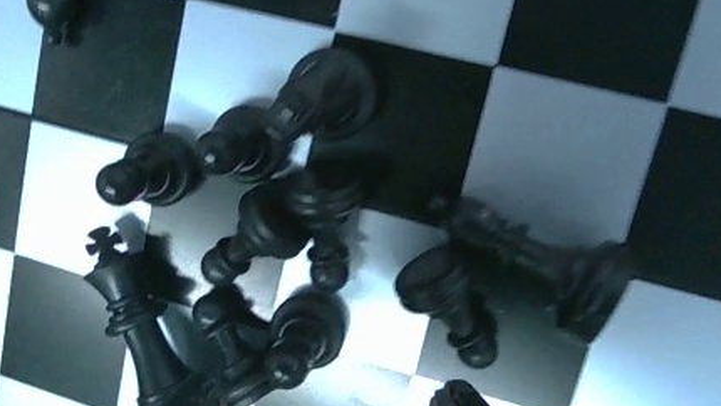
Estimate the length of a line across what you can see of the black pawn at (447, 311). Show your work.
Actual size ≈ 2.5 cm
Opposite edges: (417, 256), (478, 368)
Apparent size = √((478 − 417)² + (368 − 256)²) = 128 px
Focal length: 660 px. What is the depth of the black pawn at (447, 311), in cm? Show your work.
Distance from the camera = focal length × actual size ÷ apparent size = 660 × 2.5 ÷ 128 = 12.9 cm
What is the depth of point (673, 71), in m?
0.117
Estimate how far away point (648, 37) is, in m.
0.117
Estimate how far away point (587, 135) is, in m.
0.122
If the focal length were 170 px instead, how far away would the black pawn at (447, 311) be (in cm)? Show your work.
Distance from the camera = focal length × actual size ÷ apparent size = 170 × 2.5 ÷ 128 = 3.3 cm
